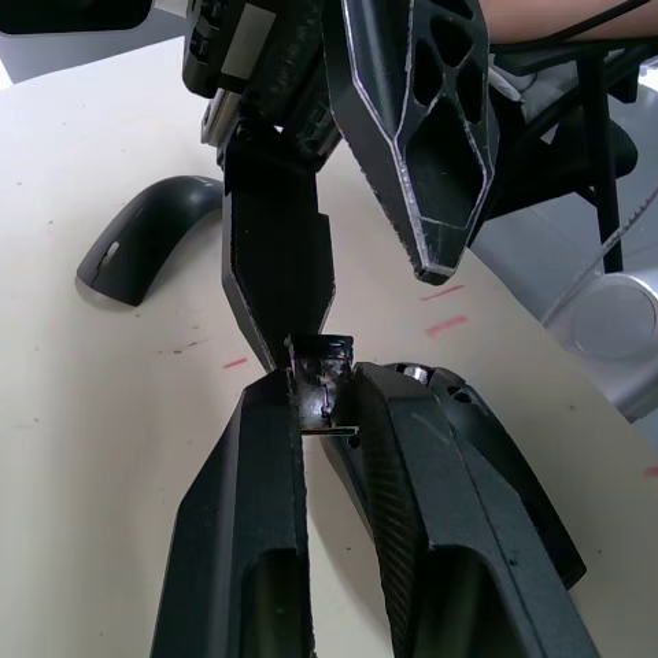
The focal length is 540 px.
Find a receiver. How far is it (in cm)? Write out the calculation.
Position in the image: (317, 390)
Edge pixels: (319, 334), (326, 433)
Size in the image = √((326 − 319)² + (433 − 334)²) = 99 px
Real size ≈ 2.0 cm
Depth = focal length × real size / size in the image = 540 × 2.0 / 99 = 10.9 cm
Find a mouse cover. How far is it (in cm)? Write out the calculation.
Position in the image: (143, 240)
Edge pixels: (100, 292), (199, 175)
Size in the image = √((199 − 100)² + (292 − 175)²) = 153 px
Real size ≈ 9.4 cm
Depth = focal length × real size / size in the image = 540 × 9.4 / 153 = 33.2 cm
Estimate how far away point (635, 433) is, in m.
0.203
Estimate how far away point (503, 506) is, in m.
0.064
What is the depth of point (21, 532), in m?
0.222
